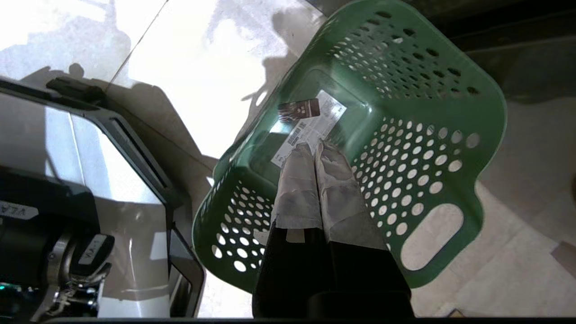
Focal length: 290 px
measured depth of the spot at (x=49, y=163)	363 mm.
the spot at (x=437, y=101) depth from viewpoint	463 mm.
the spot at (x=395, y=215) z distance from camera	450 mm.
